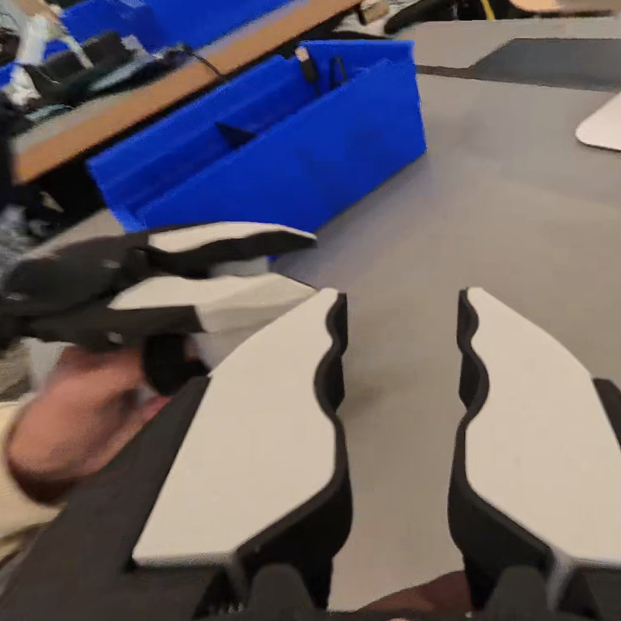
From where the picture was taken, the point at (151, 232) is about 30.5 centimeters away.
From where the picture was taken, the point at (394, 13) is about 120.4 centimeters away.
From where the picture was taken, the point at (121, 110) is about 74.1 centimeters away.
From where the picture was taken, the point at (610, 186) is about 32.1 centimeters away.
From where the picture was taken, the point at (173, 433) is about 8.6 centimeters away.
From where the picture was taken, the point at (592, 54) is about 48.9 centimeters away.
